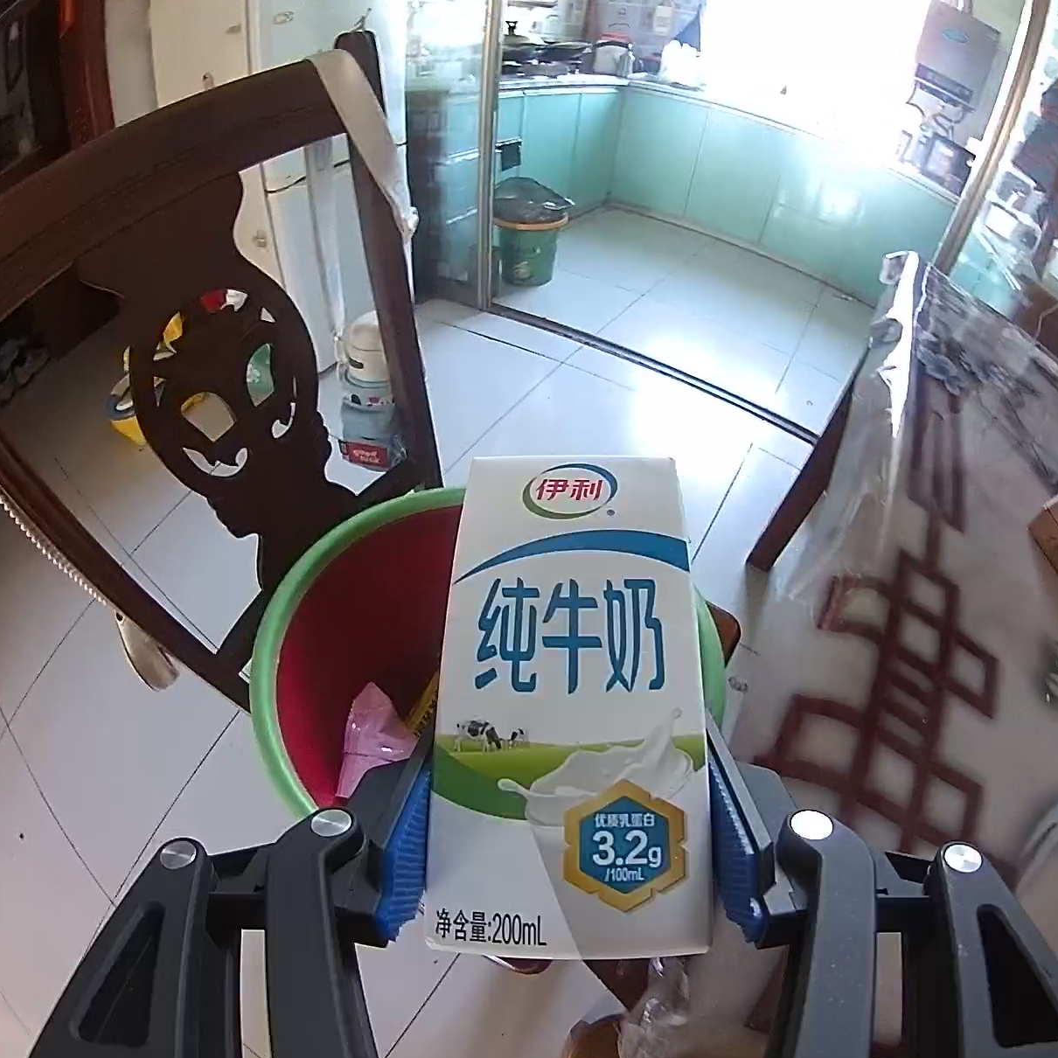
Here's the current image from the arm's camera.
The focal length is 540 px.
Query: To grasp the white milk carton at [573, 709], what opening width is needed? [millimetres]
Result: 50 mm
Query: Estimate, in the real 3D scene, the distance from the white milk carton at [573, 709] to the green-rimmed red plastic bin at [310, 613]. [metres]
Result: 0.240 m
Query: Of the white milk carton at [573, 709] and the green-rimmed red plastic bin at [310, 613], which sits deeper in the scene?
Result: the green-rimmed red plastic bin
